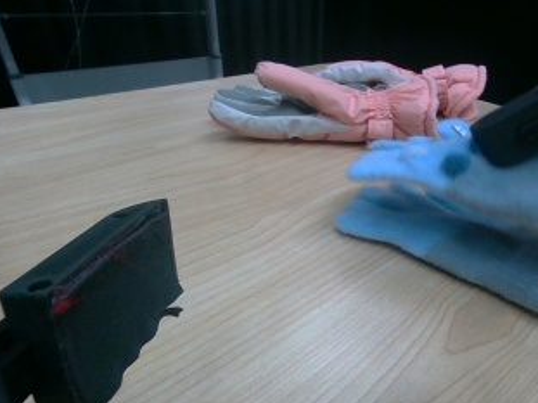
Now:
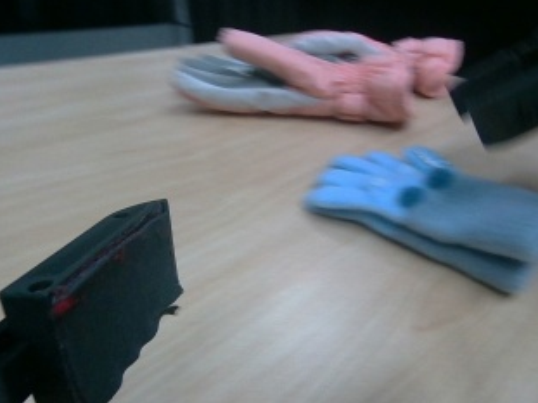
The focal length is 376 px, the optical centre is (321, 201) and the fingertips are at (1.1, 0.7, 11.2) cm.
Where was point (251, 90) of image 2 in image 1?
[283, 118]
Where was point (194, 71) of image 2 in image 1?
[228, 101]
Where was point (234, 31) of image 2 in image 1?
[266, 63]
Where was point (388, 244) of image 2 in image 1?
[420, 266]
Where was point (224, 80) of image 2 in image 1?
[256, 108]
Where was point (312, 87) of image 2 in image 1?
[340, 114]
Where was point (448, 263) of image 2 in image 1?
[482, 285]
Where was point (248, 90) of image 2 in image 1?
[279, 118]
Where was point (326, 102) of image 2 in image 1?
[354, 128]
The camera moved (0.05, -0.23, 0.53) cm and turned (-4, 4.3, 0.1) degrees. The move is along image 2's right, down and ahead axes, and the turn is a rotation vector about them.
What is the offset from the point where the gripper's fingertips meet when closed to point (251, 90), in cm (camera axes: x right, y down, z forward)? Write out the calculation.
Same point in image 1: (283, 118)
Lens distortion: small
With the camera's turn undone = (283, 118) rotated by (4, -4.3, -0.1) degrees = (253, 89)
Shift in x = 253 - 251 = 2 px, too small to triangulate
Depth: about 30.5 cm
Right of the camera = (x - centre x) * depth / focal length = (251 - 321) * 30.5 / 376 = -5.7 cm
Down from the camera = (y - centre y) * depth / focal length = (90 - 201) * 30.5 / 376 = -9.0 cm
Offset = (right, down, depth) - fingertips = (-5.7, -9.0, 30.5) - (1.1, 0.7, 11.2) = (-6.8, -9.7, 19.3) cm
If I closed now, would that point be between the fingertips? no
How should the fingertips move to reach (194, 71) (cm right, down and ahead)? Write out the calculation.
Same point in image 1: (228, 101)
Lens distortion: small
With the camera's turn undone = (228, 101) rotated by (4, -4.3, -0.1) degrees = (195, 70)
Shift in x = 195 - 194 = 1 px, too small to triangulate
Depth: about 31.1 cm
Right of the camera = (x - centre x) * depth / focal length = (194 - 321) * 31.1 / 376 = -10.5 cm
Down from the camera = (y - centre y) * depth / focal length = (71 - 201) * 31.1 / 376 = -10.8 cm
Offset = (right, down, depth) - fingertips = (-10.5, -10.8, 31.1) - (1.1, 0.7, 11.2) = (-11.6, -11.5, 19.9) cm
If I closed now, would that point be between the fingertips? no
